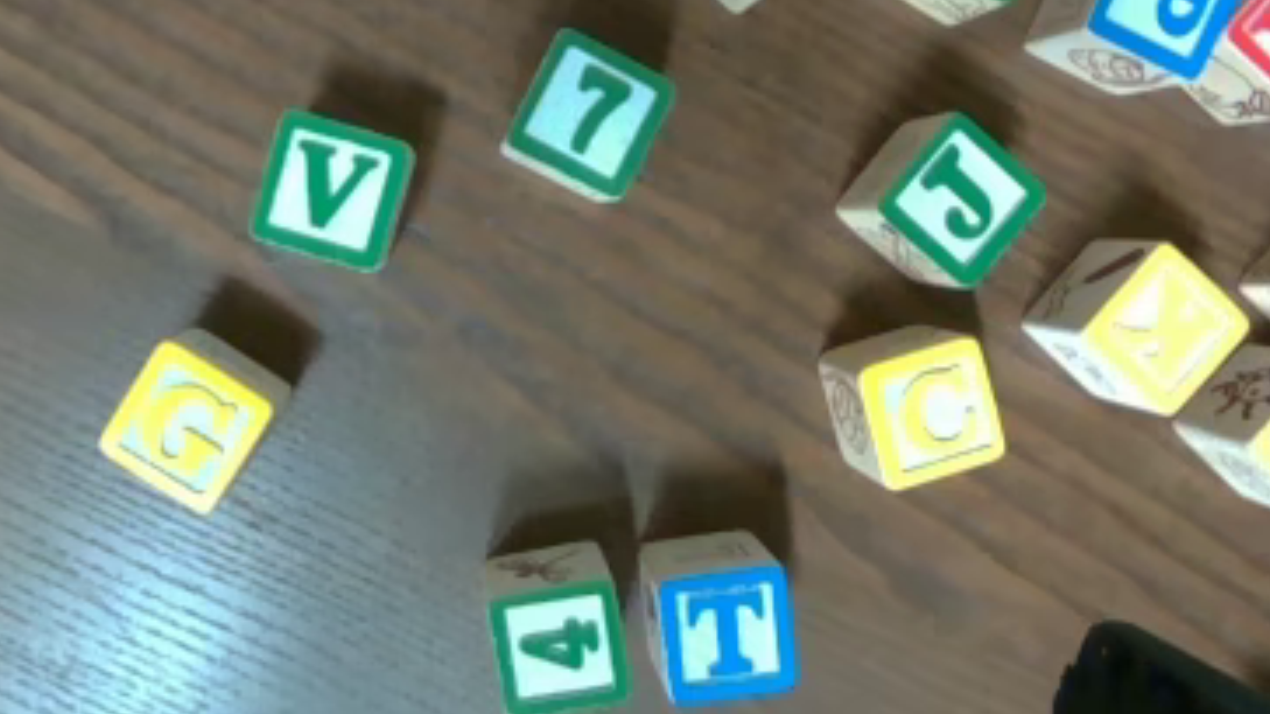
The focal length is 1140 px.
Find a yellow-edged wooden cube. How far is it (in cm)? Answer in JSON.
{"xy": [1135, 320], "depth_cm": 26.2}
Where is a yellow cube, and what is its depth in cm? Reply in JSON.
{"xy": [201, 404], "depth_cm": 25.6}
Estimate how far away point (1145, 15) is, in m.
0.258
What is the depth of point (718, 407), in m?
0.291
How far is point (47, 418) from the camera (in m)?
0.286
